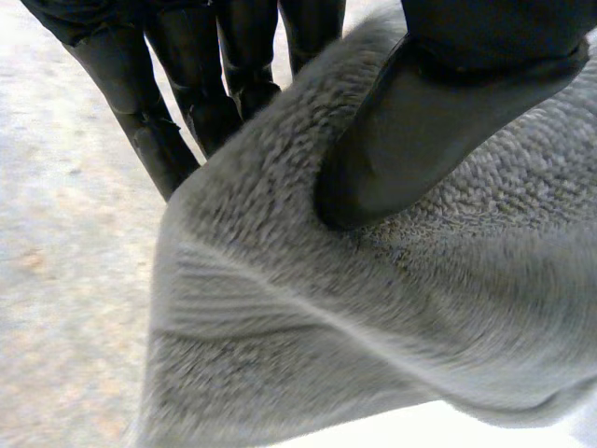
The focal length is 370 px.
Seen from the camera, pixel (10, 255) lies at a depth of 19.8 inches.
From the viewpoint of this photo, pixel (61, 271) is 20.8 inches away.
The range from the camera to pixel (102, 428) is 21.0 inches.
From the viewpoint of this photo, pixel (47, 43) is 21.4 inches away.
